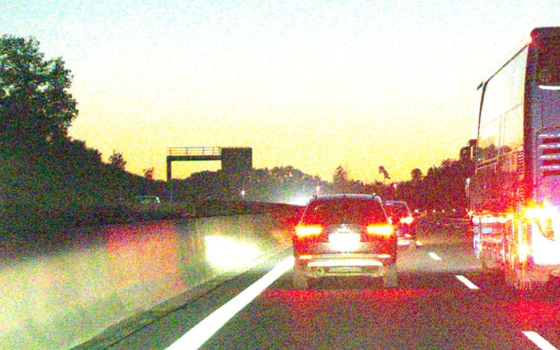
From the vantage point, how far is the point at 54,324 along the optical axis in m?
21.0

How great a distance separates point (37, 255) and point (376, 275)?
14636 millimetres

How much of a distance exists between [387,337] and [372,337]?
0.16 m

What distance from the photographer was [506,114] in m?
40.5

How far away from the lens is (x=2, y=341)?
59.6 feet

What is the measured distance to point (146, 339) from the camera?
913 inches

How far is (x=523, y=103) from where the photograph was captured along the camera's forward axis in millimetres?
36356

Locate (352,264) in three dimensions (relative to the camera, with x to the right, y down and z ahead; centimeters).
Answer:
(114, 140, 3439)

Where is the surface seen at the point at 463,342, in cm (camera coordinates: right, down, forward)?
(192, 174, 2276)

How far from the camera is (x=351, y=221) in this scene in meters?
34.6

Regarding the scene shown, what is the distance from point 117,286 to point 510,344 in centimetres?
605

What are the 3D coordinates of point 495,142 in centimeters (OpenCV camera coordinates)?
(434, -65, 4375)

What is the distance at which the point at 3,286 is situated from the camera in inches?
734

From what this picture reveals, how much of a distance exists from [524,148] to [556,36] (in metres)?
5.68

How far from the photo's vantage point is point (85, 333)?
73.0 feet

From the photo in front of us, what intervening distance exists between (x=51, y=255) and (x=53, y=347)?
155cm

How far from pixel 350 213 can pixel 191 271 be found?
2905 millimetres

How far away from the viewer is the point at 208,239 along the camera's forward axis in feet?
131
